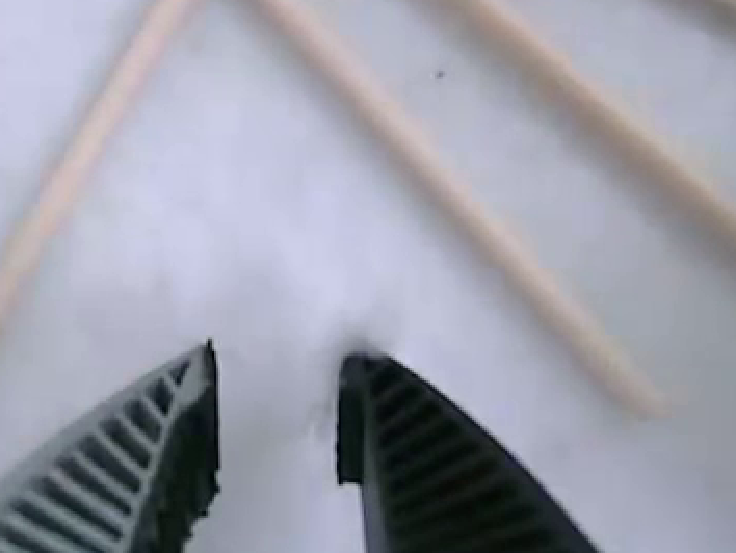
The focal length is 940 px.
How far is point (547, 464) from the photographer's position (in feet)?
0.483

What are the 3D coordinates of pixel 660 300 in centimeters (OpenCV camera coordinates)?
(4.3, 0.3, 14.7)

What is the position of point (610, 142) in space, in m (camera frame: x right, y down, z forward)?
(0.036, -0.020, 0.146)

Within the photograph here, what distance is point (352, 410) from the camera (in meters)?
0.127

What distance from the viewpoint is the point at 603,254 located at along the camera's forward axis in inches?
5.76

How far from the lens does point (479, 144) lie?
0.476ft

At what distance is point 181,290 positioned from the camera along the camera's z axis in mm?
144

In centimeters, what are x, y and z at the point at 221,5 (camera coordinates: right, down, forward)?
(-2.2, -4.2, 14.3)

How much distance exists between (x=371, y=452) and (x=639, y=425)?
1.97 inches

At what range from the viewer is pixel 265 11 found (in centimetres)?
14.3

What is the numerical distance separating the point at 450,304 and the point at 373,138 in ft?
0.091

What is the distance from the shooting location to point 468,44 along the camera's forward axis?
144mm

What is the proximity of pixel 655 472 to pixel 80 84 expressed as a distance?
0.342ft

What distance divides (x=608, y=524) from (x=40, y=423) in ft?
0.282

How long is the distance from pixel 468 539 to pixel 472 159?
0.207ft

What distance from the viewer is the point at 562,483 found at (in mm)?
147

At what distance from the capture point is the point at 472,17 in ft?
0.471

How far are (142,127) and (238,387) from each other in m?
0.043
